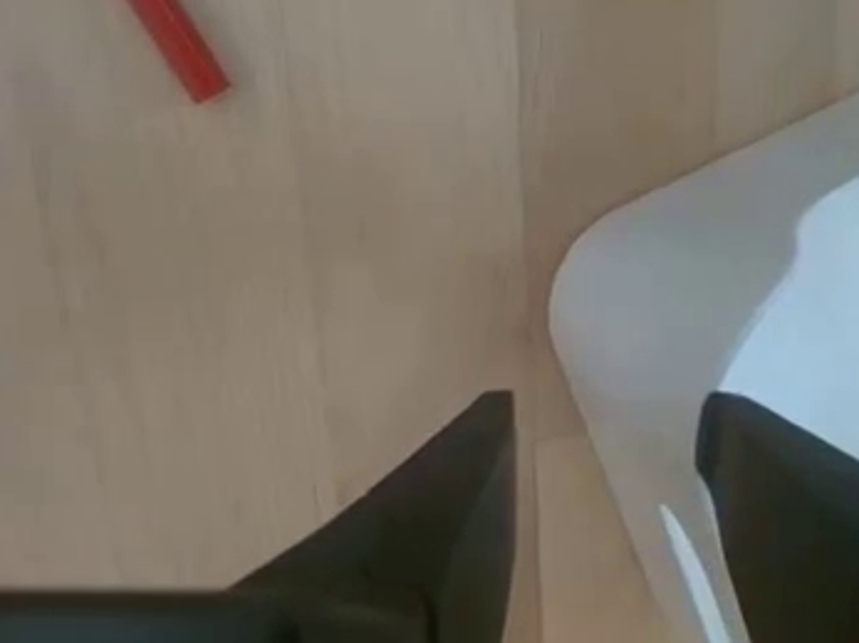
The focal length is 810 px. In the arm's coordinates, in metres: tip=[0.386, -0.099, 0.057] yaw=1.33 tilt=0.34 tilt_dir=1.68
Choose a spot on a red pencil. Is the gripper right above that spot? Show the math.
Red pencil: at (159, 11)
Going straight down, the gripper lands at: (471, 328)
Error right in the image ≈ -0.055 m
Error up in the image ≈ 0.062 m
Image right, in the arm's axes = (cos(yaw), sin(yaw)) = (cos(1.33), sin(1.33)) = (0.238, 0.971)
Image up, in the arm's axes = (-sin(yaw), cos(yaw)) = (-0.971, 0.238)
Move = error right × image right + error up × image up = -0.055 × (0.238, 0.971) + 0.062 × (-0.971, 0.238) = (-0.073, -0.039) m
New position = tip + move = (0.386, -0.099) + (-0.073, -0.039) = (0.313, -0.138) m
Length of the move = √((-0.073)² + (-0.039)²) = 0.083 m
Lined up (within 0.02 m)? 0.083 ≥ 0.02, so no
